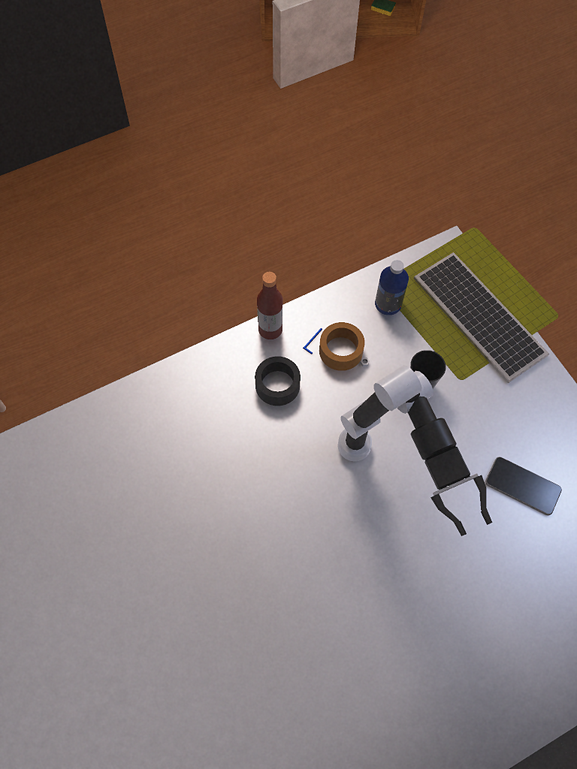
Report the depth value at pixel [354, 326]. 1.91 m
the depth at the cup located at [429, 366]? 1.87 m
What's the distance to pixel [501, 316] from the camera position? 1.96 m
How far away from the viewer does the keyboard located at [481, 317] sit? 1.96 m
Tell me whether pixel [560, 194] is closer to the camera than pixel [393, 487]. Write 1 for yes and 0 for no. 0
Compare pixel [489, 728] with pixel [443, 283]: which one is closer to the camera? pixel [489, 728]
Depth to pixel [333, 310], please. 1.99 m
